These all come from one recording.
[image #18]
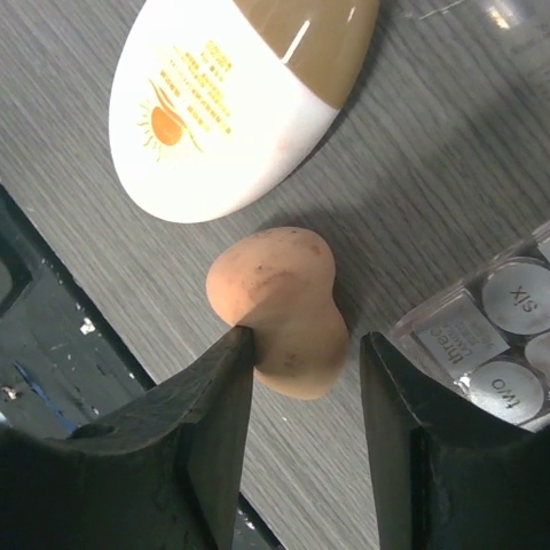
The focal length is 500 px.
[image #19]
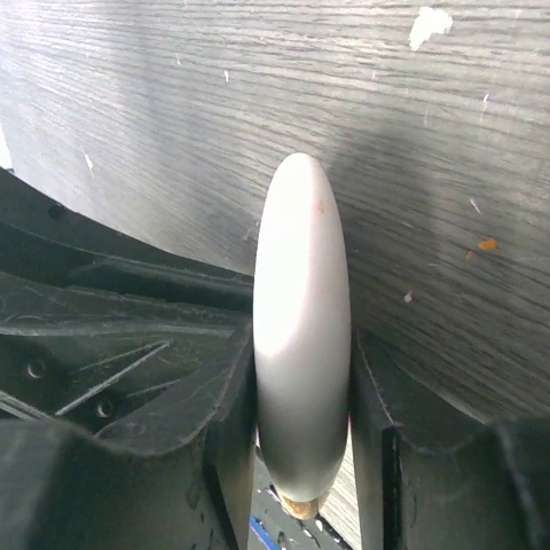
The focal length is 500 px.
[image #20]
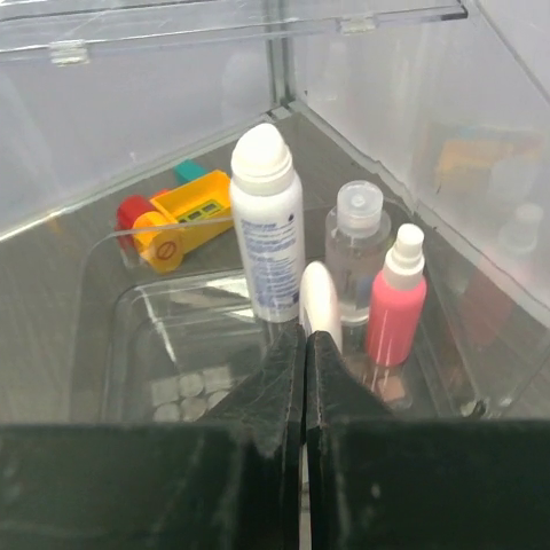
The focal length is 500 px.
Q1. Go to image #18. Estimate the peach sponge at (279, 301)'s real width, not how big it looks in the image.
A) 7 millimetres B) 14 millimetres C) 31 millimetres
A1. C

